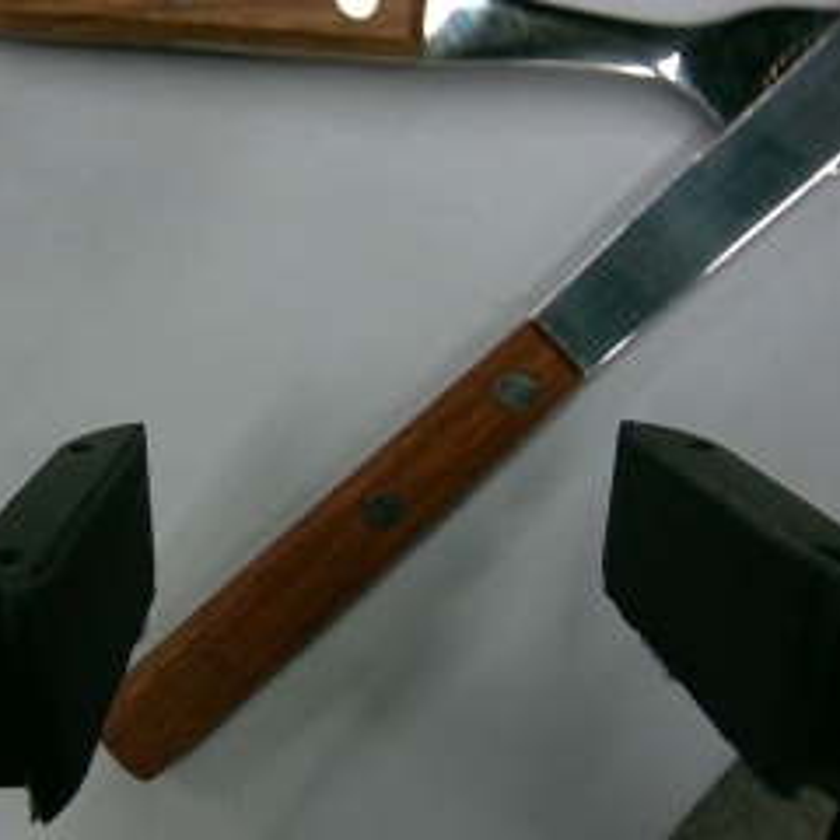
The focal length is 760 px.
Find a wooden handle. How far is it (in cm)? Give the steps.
Location: (260, 621)
Opposite edges: (113, 753), (555, 350)
Size in pixels = √((555 - 113)² + (753 - 350)²) = 598 px
Real size ≈ 10.1 cm
Depth = focal length × real size / size in pixels = 760 × 10.1 / 598 = 12.8 cm
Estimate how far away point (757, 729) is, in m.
0.07
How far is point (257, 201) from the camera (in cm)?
12.8
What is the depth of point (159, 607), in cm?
13.4
